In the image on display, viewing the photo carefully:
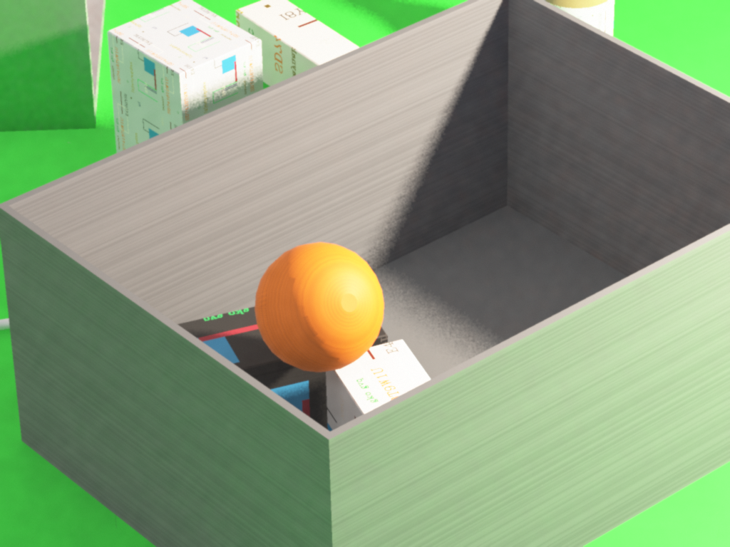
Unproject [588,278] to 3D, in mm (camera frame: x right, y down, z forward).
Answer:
(145, 3, 1950)

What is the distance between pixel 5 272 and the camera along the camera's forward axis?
175.1cm

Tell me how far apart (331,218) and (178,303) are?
123 mm

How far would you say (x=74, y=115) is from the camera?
2119mm

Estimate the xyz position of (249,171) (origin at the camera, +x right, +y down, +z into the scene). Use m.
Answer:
(-0.071, -0.063, 1.846)

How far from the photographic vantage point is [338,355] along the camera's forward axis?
5.553ft

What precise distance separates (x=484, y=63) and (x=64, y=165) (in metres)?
0.324

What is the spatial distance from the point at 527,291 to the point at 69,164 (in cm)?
35.5

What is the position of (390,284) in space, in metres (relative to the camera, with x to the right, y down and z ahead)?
(0.016, 0.007, 1.949)

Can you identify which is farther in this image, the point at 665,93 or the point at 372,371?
the point at 665,93

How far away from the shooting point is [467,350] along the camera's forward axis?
1.885 metres

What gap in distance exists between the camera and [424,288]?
1.945 meters

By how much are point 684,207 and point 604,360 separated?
24.2 cm

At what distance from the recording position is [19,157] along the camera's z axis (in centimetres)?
209.6

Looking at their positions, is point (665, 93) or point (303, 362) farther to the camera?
point (665, 93)

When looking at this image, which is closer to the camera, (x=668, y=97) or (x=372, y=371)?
(x=372, y=371)

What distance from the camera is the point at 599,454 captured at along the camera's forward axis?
169.8 centimetres

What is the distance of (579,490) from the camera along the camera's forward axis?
1.700 m

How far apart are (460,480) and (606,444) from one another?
0.378 feet

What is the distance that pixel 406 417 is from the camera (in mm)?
1569

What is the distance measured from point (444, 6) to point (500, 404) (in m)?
0.701
